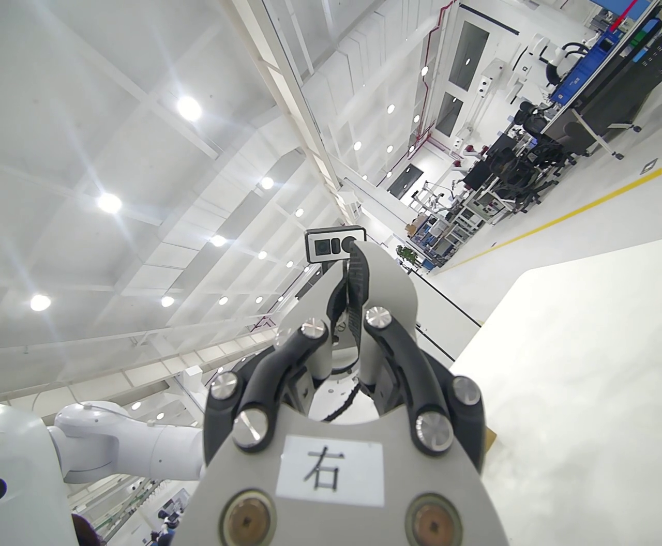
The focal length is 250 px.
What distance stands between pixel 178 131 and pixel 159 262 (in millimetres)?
1643

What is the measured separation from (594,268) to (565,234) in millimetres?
2426

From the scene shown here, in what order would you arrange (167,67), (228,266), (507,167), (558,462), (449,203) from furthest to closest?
1. (449,203)
2. (228,266)
3. (507,167)
4. (167,67)
5. (558,462)

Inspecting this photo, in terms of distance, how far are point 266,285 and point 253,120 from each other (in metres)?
3.418

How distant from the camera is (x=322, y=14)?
269.0cm

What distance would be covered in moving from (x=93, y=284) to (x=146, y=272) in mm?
585

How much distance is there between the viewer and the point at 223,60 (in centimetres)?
227.9

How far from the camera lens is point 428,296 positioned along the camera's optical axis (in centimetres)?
172.1

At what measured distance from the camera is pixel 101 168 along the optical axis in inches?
82.40

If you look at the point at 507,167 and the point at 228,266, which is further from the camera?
the point at 228,266

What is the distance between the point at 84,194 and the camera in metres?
2.109

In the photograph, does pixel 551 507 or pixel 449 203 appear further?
pixel 449 203

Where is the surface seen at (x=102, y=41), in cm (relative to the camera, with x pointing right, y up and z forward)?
(-176.2, 163.6, 156.1)

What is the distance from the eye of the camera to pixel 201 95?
7.709ft

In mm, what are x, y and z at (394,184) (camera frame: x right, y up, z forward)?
(1337, 1842, 5833)

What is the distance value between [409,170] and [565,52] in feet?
11.489

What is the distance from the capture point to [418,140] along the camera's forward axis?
577.3 cm

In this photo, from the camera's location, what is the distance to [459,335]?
1.660 meters

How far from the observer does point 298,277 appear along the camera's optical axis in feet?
20.276

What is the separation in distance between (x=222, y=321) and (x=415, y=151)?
18.992 feet

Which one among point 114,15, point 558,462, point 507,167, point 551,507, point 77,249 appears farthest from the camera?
point 507,167

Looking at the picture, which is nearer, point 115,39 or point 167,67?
point 115,39

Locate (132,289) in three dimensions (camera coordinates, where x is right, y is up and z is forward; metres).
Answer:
(-2.644, -0.337, 3.000)
